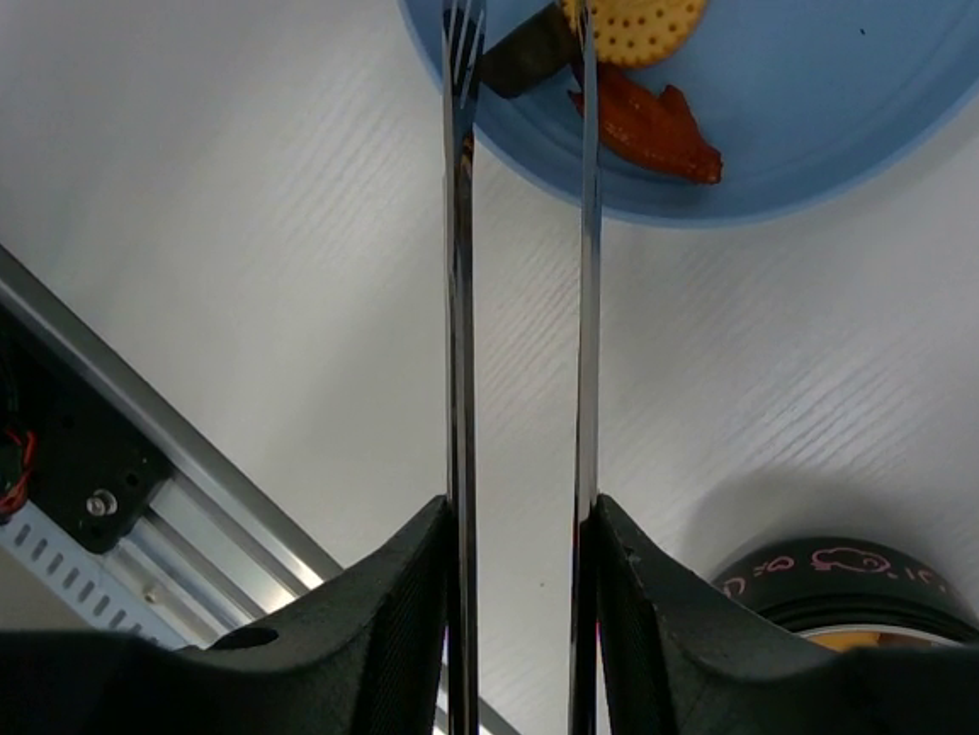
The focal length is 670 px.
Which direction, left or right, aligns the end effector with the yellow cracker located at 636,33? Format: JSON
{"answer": "right"}
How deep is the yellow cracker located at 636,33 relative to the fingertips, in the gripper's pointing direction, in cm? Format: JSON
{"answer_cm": 14.8}
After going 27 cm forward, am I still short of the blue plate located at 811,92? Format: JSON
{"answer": false}
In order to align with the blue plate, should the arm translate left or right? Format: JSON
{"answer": "right"}
